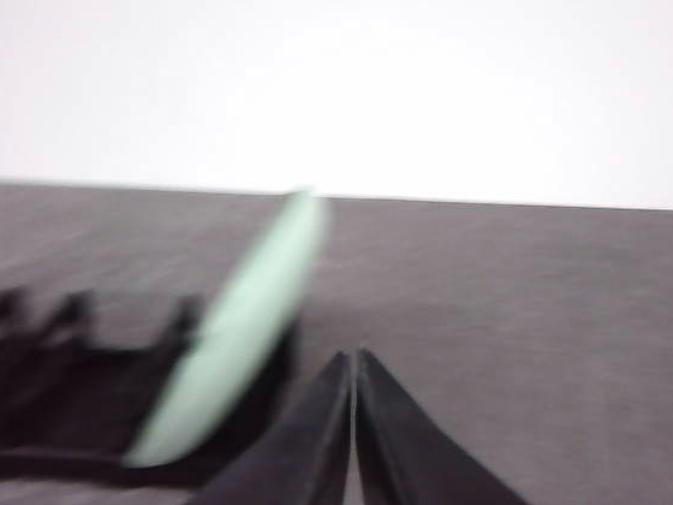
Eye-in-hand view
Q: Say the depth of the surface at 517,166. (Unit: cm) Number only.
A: 70.9
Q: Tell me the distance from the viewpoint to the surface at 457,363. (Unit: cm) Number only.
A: 45.3
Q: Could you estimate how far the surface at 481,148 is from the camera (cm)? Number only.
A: 70.6
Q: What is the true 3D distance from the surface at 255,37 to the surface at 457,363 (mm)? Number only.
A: 480
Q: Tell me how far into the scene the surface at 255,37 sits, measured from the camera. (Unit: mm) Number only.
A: 689
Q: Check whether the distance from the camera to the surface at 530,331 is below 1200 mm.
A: Yes.
